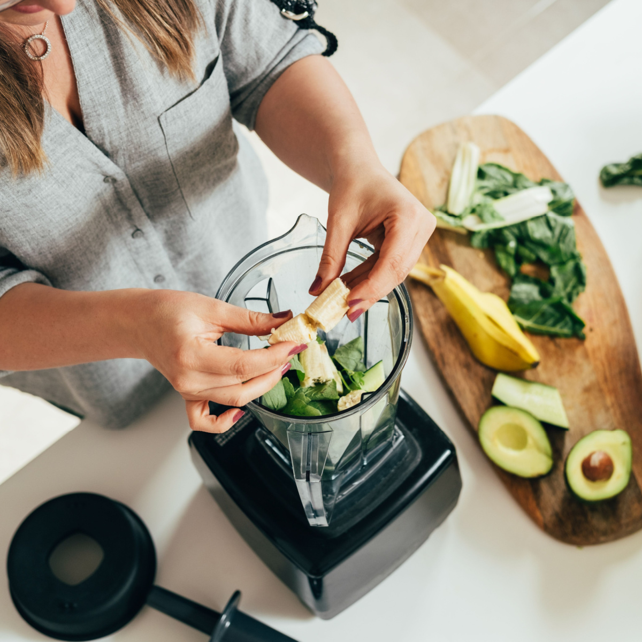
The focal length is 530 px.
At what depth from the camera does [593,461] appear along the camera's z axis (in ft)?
2.92

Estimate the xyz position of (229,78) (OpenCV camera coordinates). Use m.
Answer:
(-0.15, -0.40, 0.88)

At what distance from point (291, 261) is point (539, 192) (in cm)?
71

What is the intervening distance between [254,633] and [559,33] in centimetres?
292

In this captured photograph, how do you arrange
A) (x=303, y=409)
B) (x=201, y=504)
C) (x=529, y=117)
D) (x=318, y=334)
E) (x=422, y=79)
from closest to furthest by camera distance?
(x=303, y=409) → (x=318, y=334) → (x=201, y=504) → (x=529, y=117) → (x=422, y=79)

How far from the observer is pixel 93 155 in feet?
2.35

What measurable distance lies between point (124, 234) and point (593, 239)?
37.1 inches

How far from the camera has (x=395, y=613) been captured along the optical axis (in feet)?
2.71

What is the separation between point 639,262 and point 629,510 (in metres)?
0.52

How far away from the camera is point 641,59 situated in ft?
4.37

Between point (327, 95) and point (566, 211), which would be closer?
point (327, 95)

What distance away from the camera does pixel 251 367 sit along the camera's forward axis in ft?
1.72

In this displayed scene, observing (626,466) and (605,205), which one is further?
(605,205)

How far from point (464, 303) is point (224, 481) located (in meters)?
0.56

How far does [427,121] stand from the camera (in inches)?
96.8

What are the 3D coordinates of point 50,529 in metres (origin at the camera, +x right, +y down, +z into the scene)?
(-0.41, 0.32, 0.81)

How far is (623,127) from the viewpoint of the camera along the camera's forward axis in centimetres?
127

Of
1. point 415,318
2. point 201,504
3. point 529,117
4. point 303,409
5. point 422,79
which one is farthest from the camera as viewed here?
point 422,79

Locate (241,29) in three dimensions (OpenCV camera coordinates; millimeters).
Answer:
(-119, -435, 794)

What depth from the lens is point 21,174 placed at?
67 cm

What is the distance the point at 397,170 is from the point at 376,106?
141 centimetres

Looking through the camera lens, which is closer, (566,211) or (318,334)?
(318,334)

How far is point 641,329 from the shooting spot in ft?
3.47
